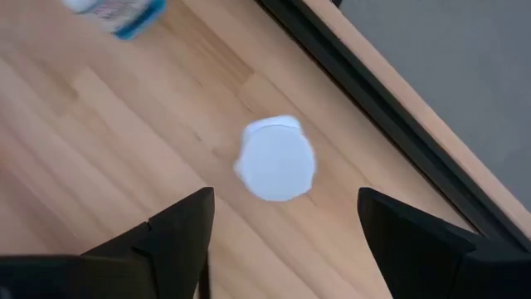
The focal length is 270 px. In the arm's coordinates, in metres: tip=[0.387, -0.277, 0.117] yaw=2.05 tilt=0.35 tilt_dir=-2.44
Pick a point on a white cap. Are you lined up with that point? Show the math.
White cap: at (275, 164)
Where the gripper would land: (288, 185)
Gap right in the picture ≈ -0.007 m
Gap up in the picture ≈ 0.010 m
Picture right, in the arm's axes = (cos(yaw), sin(yaw)) = (cos(2.05), sin(2.05)) = (-0.461, 0.887)
Picture up, in the arm's axes = (-sin(yaw), cos(yaw)) = (-0.887, -0.461)
Move = gap right * picture right + gap up * picture up = -0.007 * (-0.461, 0.887) + 0.010 * (-0.887, -0.461) = (-0.006, -0.011) m
Target = tip + move = (0.387, -0.277) + (-0.006, -0.011) = (0.381, -0.288) m
Distance to move = sqrt((-0.006)^2 + (-0.011)^2) = 0.013 m
Lined up (within 0.02 m)? 0.013 < 0.02, so yes
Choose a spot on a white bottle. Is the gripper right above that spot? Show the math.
White bottle: at (122, 16)
Where the gripper would land: (288, 185)
Gap right in the picture ≈ -0.115 m
Gap up in the picture ≈ 0.110 m
Picture right, in the arm's axes = (cos(yaw), sin(yaw)) = (cos(2.05), sin(2.05)) = (-0.461, 0.887)
Picture up, in the arm's axes = (-sin(yaw), cos(yaw)) = (-0.887, -0.461)
Move = gap right * picture right + gap up * picture up = -0.115 * (-0.461, 0.887) + 0.110 * (-0.887, -0.461) = (-0.045, -0.153) m
Target = tip + move = (0.387, -0.277) + (-0.045, -0.153) = (0.342, -0.430) m
Distance to move = sqrt((-0.045)^2 + (-0.153)^2) = 0.159 m
Lined up (within 0.02 m)? 0.159 >= 0.02, so no
